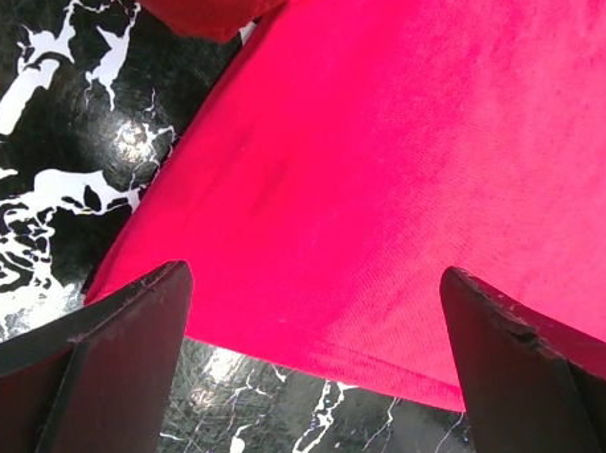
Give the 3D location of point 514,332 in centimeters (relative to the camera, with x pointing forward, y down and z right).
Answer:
(9.4, 1.9, 3.9)

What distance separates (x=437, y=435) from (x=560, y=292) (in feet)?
0.349

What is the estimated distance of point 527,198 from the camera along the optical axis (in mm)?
250

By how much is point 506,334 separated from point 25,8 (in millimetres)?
138

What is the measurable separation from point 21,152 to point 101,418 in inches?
3.35

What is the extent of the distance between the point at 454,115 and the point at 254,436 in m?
0.156

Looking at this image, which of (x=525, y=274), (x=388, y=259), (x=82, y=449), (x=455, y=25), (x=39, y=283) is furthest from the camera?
(x=525, y=274)

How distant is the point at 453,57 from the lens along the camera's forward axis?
0.199 m

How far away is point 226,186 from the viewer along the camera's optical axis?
173 mm

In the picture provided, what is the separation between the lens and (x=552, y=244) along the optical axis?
0.890 feet

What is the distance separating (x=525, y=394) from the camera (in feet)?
0.290

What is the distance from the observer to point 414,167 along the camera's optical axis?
0.682 ft

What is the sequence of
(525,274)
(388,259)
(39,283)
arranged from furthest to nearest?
(525,274)
(388,259)
(39,283)

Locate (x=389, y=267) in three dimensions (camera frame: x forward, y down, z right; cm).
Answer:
(21.8, 1.7, 3.7)

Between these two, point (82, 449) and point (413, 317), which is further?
point (413, 317)

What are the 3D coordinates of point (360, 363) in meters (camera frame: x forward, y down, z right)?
(0.229, 0.061, 0.026)

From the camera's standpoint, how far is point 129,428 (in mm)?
105

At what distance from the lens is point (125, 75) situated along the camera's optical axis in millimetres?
148

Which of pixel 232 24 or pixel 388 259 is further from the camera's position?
pixel 388 259

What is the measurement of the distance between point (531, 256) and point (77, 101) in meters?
0.225

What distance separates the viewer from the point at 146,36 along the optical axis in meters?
0.147

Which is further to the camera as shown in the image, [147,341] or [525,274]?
[525,274]

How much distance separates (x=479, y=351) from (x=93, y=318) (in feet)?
0.267
